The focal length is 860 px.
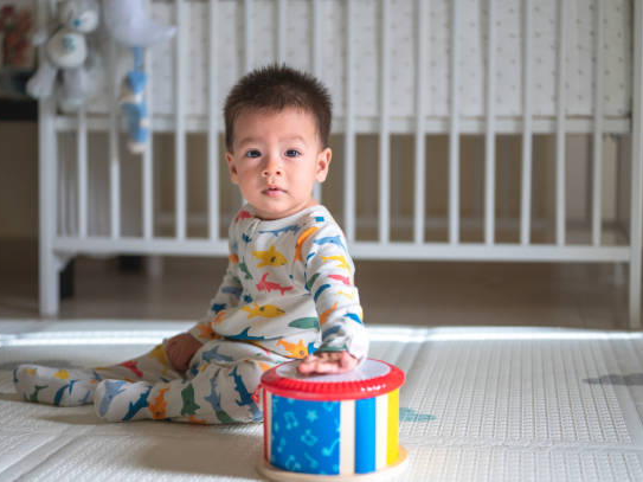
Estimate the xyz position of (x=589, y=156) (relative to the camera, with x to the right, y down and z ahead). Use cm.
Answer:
(81, -26, 265)

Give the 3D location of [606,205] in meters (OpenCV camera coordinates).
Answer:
(0.90, -0.11, 2.74)

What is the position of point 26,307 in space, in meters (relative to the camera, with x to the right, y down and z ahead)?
(-0.67, 0.15, 1.96)

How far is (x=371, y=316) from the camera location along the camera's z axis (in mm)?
1844

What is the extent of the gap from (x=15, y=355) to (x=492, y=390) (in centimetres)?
75

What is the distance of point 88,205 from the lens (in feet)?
6.97

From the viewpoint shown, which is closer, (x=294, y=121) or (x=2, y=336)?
(x=294, y=121)

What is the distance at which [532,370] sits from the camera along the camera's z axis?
1.29 meters

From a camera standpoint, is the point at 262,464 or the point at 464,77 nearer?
the point at 262,464

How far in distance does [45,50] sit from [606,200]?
5.77 feet

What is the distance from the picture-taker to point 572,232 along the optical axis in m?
2.38

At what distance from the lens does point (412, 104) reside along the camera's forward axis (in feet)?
5.78

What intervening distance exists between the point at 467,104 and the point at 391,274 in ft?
2.77

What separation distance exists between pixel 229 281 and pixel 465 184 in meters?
1.92

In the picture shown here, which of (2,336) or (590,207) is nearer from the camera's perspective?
(2,336)

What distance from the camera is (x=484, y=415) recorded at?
1.05m

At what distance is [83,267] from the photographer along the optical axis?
2623mm

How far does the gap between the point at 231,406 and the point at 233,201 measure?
1.75m

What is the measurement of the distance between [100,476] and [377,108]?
3.64ft

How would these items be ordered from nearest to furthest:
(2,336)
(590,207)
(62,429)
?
(62,429)
(2,336)
(590,207)

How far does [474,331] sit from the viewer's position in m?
1.58

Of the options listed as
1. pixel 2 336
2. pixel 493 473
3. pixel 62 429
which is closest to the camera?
pixel 493 473

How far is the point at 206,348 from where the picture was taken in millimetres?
1104
